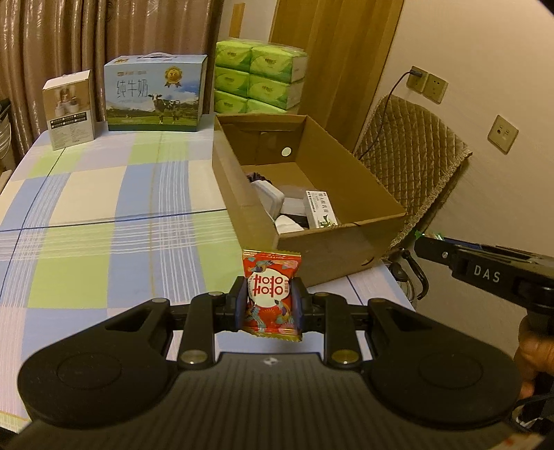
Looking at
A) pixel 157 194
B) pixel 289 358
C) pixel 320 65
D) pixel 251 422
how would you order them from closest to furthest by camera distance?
pixel 251 422, pixel 289 358, pixel 157 194, pixel 320 65

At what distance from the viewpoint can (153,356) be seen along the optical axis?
0.186ft

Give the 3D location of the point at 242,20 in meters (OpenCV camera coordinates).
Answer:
(-0.115, -0.827, 0.830)

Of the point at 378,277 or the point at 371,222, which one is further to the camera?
the point at 378,277

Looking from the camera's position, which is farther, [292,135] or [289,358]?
[292,135]

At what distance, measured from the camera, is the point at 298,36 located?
0.67 metres

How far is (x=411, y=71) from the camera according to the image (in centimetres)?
70.6

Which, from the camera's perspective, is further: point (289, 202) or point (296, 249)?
point (289, 202)

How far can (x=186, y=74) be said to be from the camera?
1.801 ft

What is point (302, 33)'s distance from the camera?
0.66 meters

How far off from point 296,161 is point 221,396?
0.61 metres

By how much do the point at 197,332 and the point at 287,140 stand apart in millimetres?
552

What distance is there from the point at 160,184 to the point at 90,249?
0.20 metres

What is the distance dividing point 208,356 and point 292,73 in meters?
0.68

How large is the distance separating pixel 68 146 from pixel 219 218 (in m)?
0.50

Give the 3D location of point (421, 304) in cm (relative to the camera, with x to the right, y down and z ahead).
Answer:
(59.7, 33.0, 86.0)

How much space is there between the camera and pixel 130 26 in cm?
96.8

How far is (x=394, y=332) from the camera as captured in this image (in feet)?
0.22

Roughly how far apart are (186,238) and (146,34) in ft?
4.34

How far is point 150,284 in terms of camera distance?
0.33 metres

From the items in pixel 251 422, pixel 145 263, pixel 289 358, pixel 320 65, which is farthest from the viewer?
pixel 320 65

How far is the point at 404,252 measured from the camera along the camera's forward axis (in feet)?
2.19

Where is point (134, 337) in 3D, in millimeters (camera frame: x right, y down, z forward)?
(-40, 34, 63)
